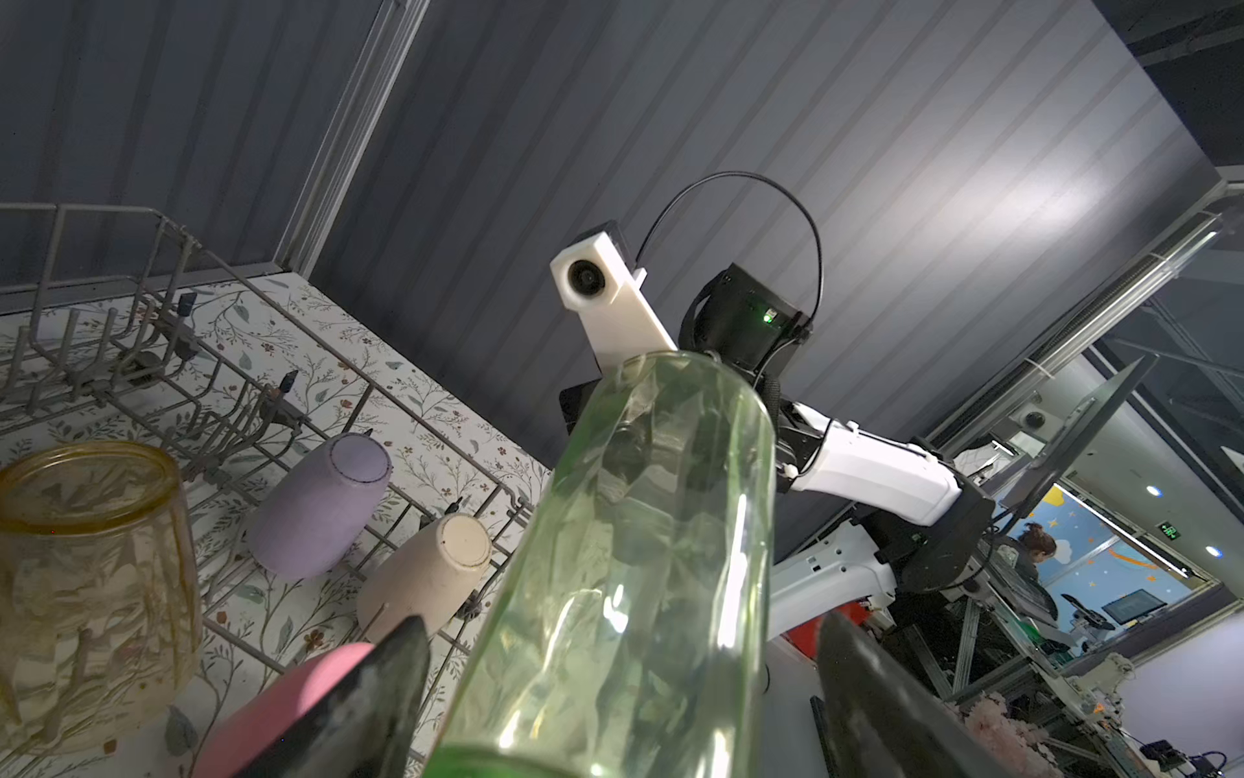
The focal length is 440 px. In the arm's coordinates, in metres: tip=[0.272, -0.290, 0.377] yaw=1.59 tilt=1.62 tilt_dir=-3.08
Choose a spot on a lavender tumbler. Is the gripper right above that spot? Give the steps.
Lavender tumbler: pixel (304, 528)
Where the gripper would land: below the image
Gap right in the image ≈ -0.119 m
Gap up in the image ≈ 0.205 m
Image right, in the arm's axes = (cos(yaw), sin(yaw)) = (cos(1.59), sin(1.59)) = (-0.019, 1.000)
Image up, in the arm's axes = (-sin(yaw), cos(yaw)) = (-1.000, -0.019)
Move = gap right × image right + gap up × image up = -0.119 × (-0.019, 1.000) + 0.205 × (-1.000, -0.019) = (-0.203, -0.123) m
New position = tip + move = (0.272, -0.290) + (-0.203, -0.123) = (0.069, -0.413) m
Distance to move = √((-0.203)² + (-0.123)²) = 0.237 m
Lined up (within 0.02 m)? 0.237 ≥ 0.02, so no
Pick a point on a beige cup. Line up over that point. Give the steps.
Beige cup: pixel (425, 579)
Where the gripper would land: below the image
Gap right in the image ≈ -0.022 m
Gap up in the image ≈ 0.194 m
Image right, in the arm's axes = (cos(yaw), sin(yaw)) = (cos(1.59), sin(1.59)) = (-0.019, 1.000)
Image up, in the arm's axes = (-sin(yaw), cos(yaw)) = (-1.000, -0.019)
Move = gap right × image right + gap up × image up = -0.022 × (-0.019, 1.000) + 0.194 × (-1.000, -0.019) = (-0.194, -0.026) m
New position = tip + move = (0.272, -0.290) + (-0.194, -0.026) = (0.078, -0.316) m
Distance to move = √((-0.194)² + (-0.026)²) = 0.196 m
Lined up to begin with (within 0.02 m)? 0.196 ≥ 0.02, so no
